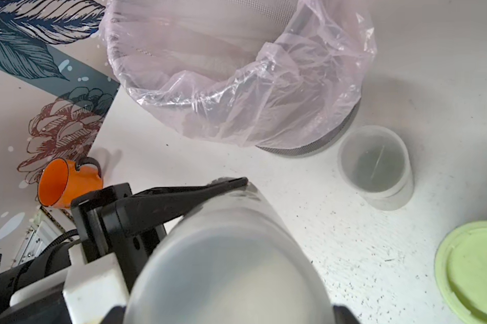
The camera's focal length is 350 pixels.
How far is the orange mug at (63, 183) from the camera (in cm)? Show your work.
Actual size ≈ 11.8 cm
Edge pixels: (38, 185), (102, 181)
Size in pixels = √((102 − 38)² + (185 − 181)²) = 64 px
Depth = focal length × actual size / size in pixels = 350 × 11.8 / 64 = 64.5 cm
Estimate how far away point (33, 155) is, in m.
0.737
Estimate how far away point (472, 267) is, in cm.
27.0
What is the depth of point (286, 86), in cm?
28.6
